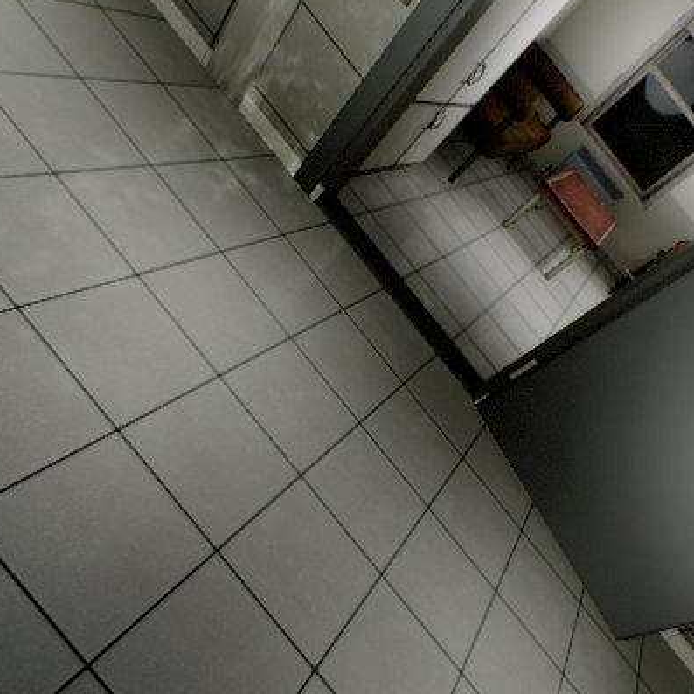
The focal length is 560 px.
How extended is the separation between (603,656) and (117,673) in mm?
2467

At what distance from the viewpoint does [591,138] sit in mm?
7141

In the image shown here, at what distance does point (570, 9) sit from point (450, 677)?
23.2 ft

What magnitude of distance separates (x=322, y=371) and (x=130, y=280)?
2.96 ft

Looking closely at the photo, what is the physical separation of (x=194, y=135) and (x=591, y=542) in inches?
117

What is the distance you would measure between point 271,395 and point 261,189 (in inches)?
53.6

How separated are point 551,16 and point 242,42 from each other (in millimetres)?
2092

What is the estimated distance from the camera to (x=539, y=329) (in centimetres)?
470

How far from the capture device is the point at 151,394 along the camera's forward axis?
1.92 metres

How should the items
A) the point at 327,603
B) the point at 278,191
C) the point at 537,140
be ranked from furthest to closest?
the point at 537,140
the point at 278,191
the point at 327,603

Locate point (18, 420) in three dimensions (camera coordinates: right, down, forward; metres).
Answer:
(-0.95, 0.22, 1.58)

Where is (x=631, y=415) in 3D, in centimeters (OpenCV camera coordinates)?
(138, 35, 272)

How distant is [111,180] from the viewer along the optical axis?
244 centimetres

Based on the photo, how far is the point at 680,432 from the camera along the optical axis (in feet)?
8.50

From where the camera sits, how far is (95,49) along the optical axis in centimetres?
292

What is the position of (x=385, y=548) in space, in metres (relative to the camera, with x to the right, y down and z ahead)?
(0.16, 0.82, 2.19)

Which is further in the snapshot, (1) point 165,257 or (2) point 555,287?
(2) point 555,287

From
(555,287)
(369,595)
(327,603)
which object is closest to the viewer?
(327,603)

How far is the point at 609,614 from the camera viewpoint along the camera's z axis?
2.81 metres

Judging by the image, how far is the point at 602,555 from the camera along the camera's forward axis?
2.83m

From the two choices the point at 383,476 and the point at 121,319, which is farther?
the point at 383,476

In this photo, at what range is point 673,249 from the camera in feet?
22.3

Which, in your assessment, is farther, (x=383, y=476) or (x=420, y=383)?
(x=420, y=383)
